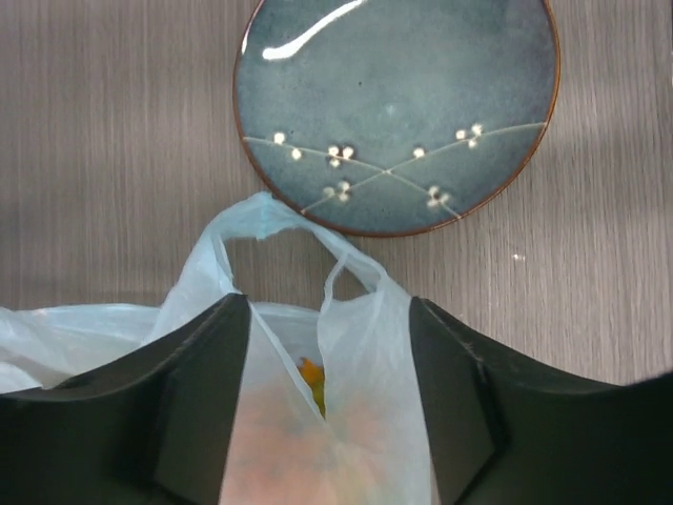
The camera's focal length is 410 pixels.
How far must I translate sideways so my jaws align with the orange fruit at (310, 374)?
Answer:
1.5cm left
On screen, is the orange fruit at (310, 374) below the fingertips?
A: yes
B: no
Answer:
A: yes
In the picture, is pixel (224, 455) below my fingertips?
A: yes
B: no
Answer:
A: yes
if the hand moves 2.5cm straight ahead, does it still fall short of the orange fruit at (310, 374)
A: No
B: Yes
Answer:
B: Yes
